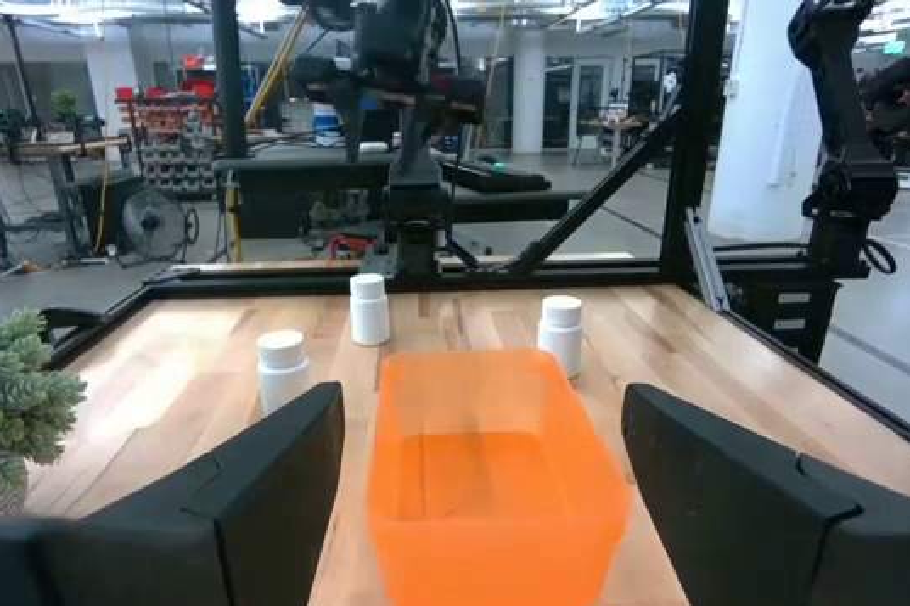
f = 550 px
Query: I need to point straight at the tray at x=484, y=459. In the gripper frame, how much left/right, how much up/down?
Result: 2.4 cm to the right / 18.4 cm down.
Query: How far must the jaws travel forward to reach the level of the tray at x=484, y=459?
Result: Around 24.4 cm.
